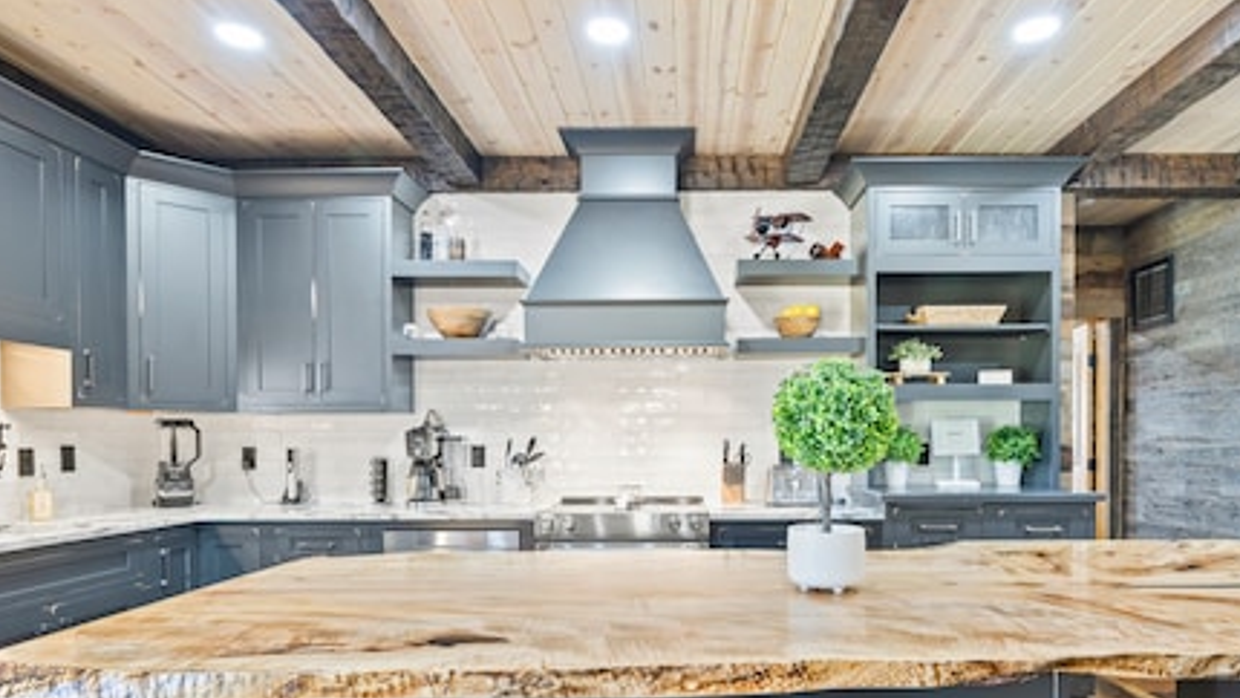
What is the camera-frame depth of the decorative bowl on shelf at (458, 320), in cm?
411.3
